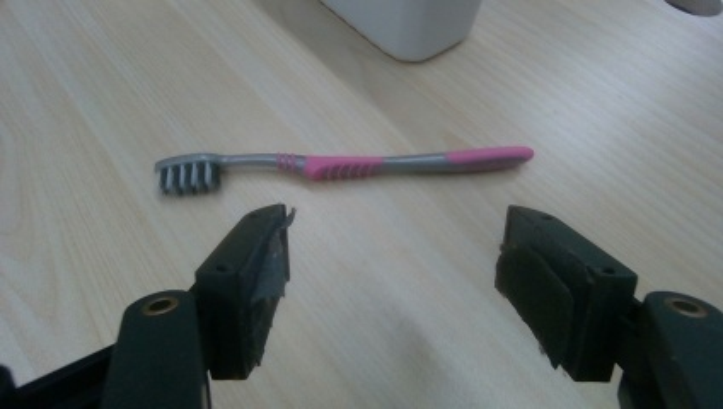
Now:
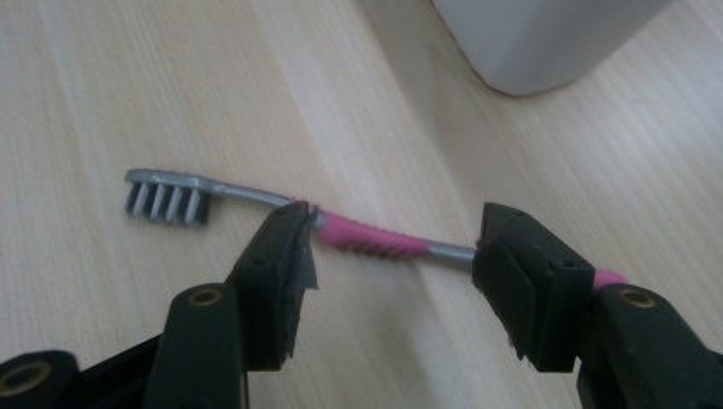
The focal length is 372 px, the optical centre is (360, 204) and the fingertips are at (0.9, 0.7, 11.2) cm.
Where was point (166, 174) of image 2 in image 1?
[183, 158]
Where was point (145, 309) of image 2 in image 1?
[189, 254]
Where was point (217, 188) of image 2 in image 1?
[223, 159]
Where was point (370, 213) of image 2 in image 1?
[337, 154]
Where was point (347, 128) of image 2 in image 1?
[305, 107]
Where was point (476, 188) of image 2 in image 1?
[410, 124]
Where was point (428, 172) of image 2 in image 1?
[372, 122]
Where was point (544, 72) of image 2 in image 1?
[431, 36]
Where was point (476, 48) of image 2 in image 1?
[381, 35]
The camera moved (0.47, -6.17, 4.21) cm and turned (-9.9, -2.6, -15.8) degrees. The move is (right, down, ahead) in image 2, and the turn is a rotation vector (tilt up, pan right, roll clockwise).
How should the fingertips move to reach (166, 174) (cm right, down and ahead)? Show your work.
In image 1: (183, 158)
Lens distortion: small
With the camera's turn undone = (183, 158) rotated by (9.9, 2.6, 15.8) degrees = (224, 47)
Parallax in y = 47 − 174 = -127 px
Pixels from centre = 47 − 204 = -157 px
Depth = (focal length × move down − pixels from centre × move ahead) ÷ parallax = (372 × (-6.17) − (-157) × 4.21) ÷ (-127) = (-2295.24 − (-660.97)) ÷ (-127) = -1634.27 ÷ (-127) = 12.9 cm
Right of the camera = (x − centre x) × depth ÷ focal length = (166 − 360) × 12.9 ÷ 372 = -6.7 cm
Down from the camera = (y − centre y) × depth ÷ focal length = (174 − 204) × 12.9 ÷ 372 = -1.0 cm
Offset = (right, down, depth) − fingertips = (-6.7, -1.0, 12.9) − (0.9, 0.7, 11.2) = (-7.6, -1.7, 1.7) cm
Between the fingers? no
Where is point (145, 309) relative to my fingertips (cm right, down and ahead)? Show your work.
In image 1: (189, 254)
Lens distortion: small
With the camera's turn undone = (189, 254) rotated by (9.9, 2.6, 15.8) degrees = (210, 145)
Parallax in y = 145 − 309 = -164 px
Pixels from centre = 145 − 204 = -59 px
Depth = (focal length × move down − pixels from centre × move ahead) ÷ parallax = (372 × (-6.17) − (-59) × 4.21) ÷ (-164) = (-2295.24 − (-248.39)) ÷ (-164) = -2046.85 ÷ (-164) = 12.5 cm
Right of the camera = (x − centre x) × depth ÷ focal length = (145 − 360) × 12.5 ÷ 372 = -7.2 cm
Down from the camera = (y − centre y) × depth ÷ focal length = (309 − 204) × 12.5 ÷ 372 = 3.5 cm
Offset = (right, down, depth) − fingertips = (-7.2, 3.5, 12.5) − (0.9, 0.7, 11.2) = (-8.1, 2.8, 1.3) cm
Between the fingers? no
